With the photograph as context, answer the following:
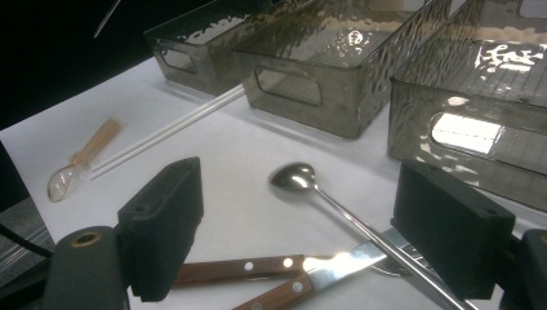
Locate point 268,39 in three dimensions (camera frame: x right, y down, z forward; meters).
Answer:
(-0.005, -0.143, 0.347)

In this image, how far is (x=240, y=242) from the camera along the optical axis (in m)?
0.216

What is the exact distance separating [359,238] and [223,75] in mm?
273

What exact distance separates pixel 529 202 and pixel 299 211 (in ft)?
0.510

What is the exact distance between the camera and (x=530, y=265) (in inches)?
2.27

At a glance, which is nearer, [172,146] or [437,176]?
[437,176]

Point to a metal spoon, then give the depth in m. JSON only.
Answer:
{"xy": [293, 176], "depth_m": 0.244}

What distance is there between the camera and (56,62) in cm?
82.9

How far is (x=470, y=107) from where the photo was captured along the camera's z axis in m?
0.174

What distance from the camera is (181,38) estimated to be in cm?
46.9

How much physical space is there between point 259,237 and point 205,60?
241mm

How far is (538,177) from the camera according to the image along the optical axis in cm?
17.3

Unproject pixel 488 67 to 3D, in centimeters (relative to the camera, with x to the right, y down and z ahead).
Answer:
(24.8, -10.0, 32.0)

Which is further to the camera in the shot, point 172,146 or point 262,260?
point 172,146

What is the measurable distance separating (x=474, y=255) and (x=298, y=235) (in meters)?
0.150

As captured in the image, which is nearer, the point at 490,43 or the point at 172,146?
the point at 172,146

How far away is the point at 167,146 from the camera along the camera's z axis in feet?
1.078

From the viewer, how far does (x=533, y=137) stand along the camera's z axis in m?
0.233
